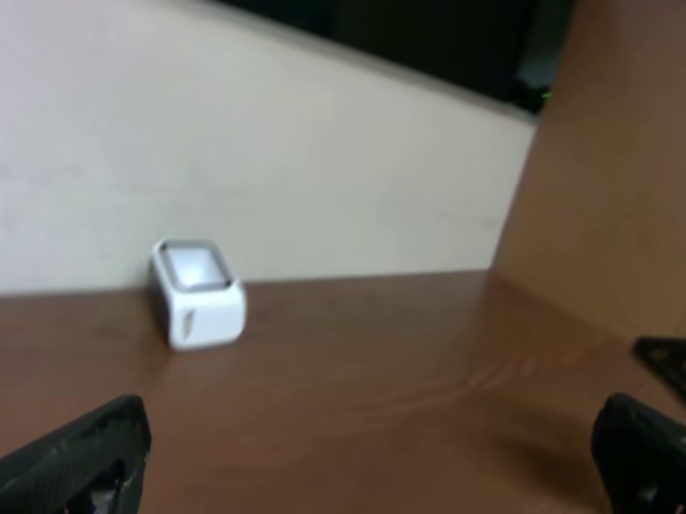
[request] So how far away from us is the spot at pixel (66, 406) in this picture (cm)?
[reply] The spot at pixel (66, 406) sits about 41.4 cm away.
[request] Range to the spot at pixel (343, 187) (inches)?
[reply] Close to 31.0 in.
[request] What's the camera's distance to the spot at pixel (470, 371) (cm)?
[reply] About 64.4 cm.
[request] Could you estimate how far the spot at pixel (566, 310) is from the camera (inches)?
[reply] Estimated at 38.7 in.
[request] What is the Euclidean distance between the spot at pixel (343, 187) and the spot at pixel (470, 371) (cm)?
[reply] Close to 36.1 cm.
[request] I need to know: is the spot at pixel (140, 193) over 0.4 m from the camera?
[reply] yes
